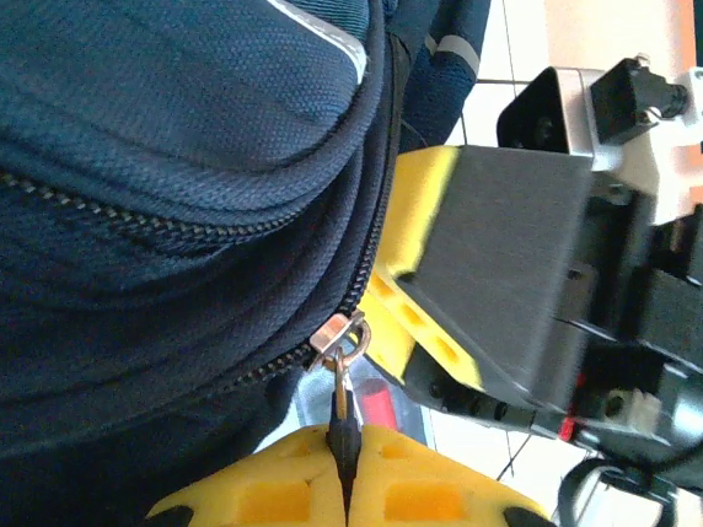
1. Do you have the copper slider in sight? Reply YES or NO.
YES
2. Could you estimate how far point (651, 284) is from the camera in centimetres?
11.6 centimetres
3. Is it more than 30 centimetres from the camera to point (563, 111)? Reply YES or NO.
NO
